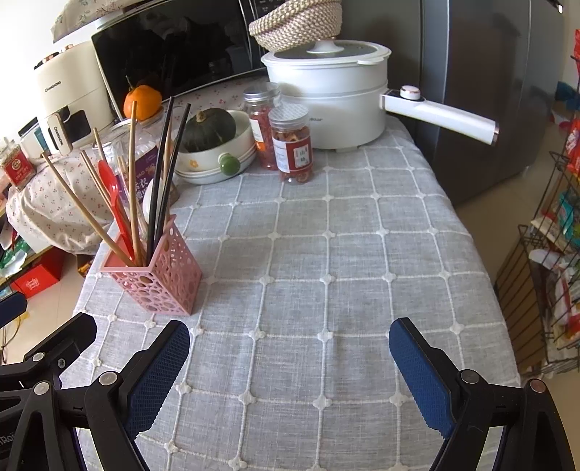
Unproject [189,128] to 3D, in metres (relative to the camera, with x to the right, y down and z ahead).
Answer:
(-0.180, -0.204, 0.417)

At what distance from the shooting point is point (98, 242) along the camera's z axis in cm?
64.7

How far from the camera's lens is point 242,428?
0.21m

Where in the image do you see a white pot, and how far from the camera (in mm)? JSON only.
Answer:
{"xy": [326, 91], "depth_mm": 371}

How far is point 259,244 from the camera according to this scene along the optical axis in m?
0.36

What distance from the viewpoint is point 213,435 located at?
8.01 inches

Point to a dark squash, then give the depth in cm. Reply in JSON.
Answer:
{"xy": [214, 145], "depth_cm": 41.7}

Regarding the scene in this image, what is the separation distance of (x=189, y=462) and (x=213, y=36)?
2.445 feet

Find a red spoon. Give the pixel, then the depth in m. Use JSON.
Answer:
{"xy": [114, 199], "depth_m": 0.245}

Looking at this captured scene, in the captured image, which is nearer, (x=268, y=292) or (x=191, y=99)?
(x=268, y=292)

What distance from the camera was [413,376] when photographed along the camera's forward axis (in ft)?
0.27

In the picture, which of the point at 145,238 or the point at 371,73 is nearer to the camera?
the point at 145,238

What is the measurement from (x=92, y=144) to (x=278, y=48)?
0.53 meters

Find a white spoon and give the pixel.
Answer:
(148,207)

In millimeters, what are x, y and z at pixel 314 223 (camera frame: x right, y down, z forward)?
(32, -29, 371)

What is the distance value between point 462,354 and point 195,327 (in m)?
0.30

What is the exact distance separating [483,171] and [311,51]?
653mm

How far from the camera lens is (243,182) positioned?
1.472 feet

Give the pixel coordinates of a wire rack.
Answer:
[551, 272]

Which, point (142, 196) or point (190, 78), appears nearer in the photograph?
point (142, 196)

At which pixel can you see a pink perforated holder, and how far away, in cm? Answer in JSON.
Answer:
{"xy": [160, 277], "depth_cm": 24.2}

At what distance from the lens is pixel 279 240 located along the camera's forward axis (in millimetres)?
360

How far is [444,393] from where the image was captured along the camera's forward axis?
6.1cm
